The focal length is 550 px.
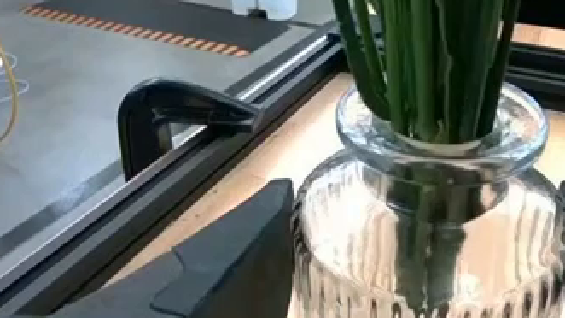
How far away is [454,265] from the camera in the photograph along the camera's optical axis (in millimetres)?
86

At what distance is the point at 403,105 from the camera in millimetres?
83

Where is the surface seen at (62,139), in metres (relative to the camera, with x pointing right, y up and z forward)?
(-0.741, 0.074, 2.050)

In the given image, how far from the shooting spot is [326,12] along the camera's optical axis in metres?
3.07

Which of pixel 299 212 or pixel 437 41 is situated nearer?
pixel 437 41

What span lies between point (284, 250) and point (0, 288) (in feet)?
0.56

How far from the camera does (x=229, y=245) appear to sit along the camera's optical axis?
80 mm

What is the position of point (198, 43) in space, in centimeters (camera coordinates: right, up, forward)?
(-39.5, 56.4, 275.9)

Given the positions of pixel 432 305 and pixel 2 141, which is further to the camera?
pixel 2 141

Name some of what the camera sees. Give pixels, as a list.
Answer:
- ribbed clear glass vase (429, 257)

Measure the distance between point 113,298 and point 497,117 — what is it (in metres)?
0.06

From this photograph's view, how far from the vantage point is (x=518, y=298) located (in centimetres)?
8.4

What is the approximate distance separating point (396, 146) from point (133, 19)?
3.17 m

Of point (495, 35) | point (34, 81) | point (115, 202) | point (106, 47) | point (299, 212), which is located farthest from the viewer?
point (106, 47)

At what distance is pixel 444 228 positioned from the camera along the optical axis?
87 mm

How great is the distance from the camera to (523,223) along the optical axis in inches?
3.41

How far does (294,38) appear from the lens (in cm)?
277.7

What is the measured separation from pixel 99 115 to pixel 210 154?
6.525 feet
